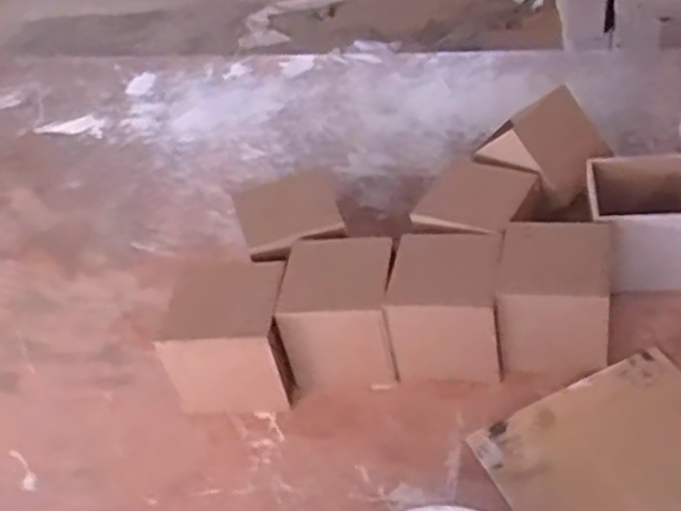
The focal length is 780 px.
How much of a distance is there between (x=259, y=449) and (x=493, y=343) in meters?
0.258

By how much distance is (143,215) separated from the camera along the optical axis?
113.5cm

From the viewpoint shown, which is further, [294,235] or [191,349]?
[294,235]

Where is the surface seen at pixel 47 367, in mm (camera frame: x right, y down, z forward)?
(-326, 130, 934)

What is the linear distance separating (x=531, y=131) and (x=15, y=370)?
665 millimetres

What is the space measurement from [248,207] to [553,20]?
7.107ft

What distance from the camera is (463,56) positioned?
133.6 cm

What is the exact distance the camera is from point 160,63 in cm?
145.5

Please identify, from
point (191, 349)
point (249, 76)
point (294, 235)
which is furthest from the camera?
point (249, 76)

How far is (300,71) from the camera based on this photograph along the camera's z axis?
138.2 centimetres

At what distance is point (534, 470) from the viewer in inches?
26.99

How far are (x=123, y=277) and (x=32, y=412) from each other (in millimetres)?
222

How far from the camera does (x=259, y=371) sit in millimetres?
781

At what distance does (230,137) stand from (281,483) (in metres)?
0.663

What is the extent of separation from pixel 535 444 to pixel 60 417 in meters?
0.504

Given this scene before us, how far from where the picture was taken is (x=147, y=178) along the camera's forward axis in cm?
122.1

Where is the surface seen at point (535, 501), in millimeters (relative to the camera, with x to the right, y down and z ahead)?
(174, 219, 663)

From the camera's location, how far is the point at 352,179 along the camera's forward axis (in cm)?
110.4

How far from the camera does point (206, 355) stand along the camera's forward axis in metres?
0.778

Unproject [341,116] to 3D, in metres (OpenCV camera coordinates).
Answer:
(0.007, -0.215, 1.253)

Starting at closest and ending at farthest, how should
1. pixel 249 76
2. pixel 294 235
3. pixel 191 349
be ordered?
pixel 191 349 < pixel 294 235 < pixel 249 76

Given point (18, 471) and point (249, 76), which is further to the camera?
point (249, 76)
